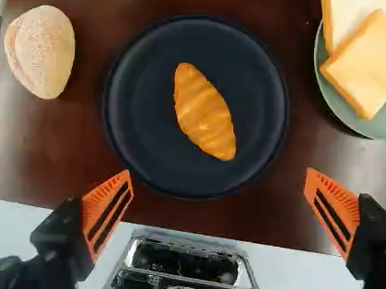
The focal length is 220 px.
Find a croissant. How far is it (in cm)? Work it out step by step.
Location: (204, 112)
Endpoints: (178, 65), (225, 160)
Size in the image = sqrt((225 - 178)^2 + (160 - 65)^2) = 106 px
Real size ≈ 14.2 cm
Distance = focal length * real size / size in the image = 220 * 14.2 / 106 = 29.5 cm
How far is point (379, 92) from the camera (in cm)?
32.3
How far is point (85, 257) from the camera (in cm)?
11.7
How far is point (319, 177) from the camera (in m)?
0.16
